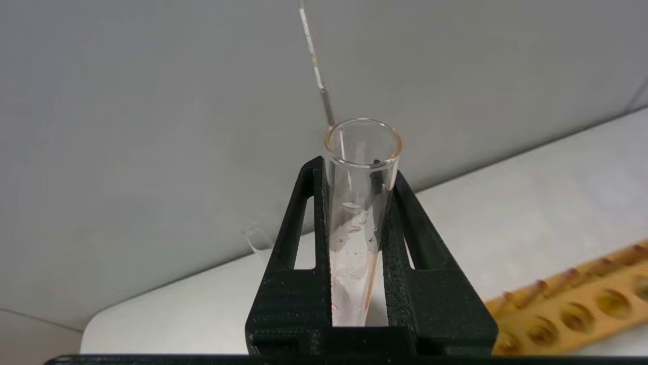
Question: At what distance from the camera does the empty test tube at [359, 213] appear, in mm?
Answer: About 106 millimetres

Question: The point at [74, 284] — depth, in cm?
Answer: About 38.4 centimetres

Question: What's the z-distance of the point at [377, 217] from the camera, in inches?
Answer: About 4.2 inches

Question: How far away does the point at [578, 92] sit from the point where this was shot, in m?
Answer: About 0.387 metres

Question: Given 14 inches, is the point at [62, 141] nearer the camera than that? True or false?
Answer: True

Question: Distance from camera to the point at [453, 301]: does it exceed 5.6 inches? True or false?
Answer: False

